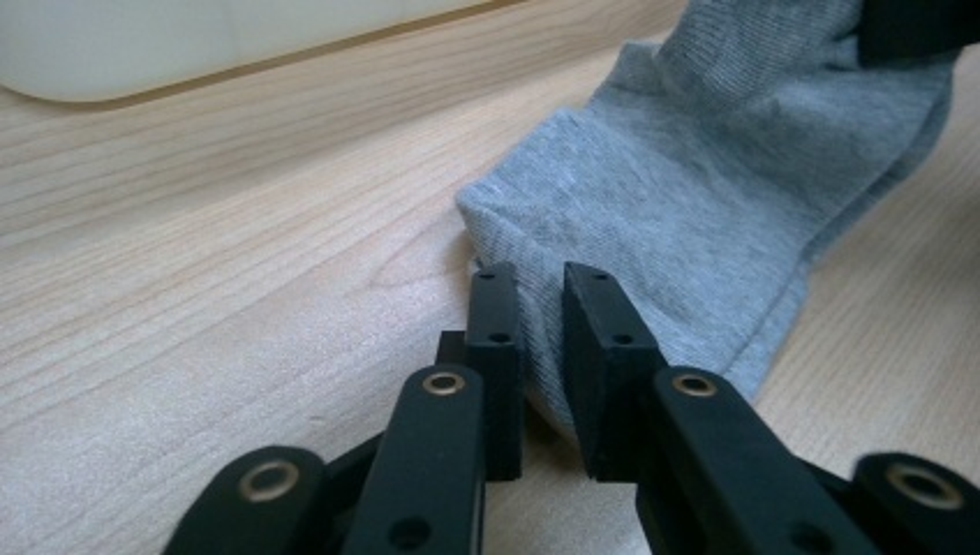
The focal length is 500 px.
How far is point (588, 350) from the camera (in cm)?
8.0
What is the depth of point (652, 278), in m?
0.12
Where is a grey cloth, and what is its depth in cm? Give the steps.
Pixel: (689, 186)
Edge pixels: (610, 75), (805, 295)
Size in pixels = √((805 - 610)² + (295 - 75)²) = 294 px
Actual size ≈ 9.2 cm
Depth = focal length · actual size / size in pixels = 500 · 9.2 / 294 = 15.6 cm
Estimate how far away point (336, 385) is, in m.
0.11
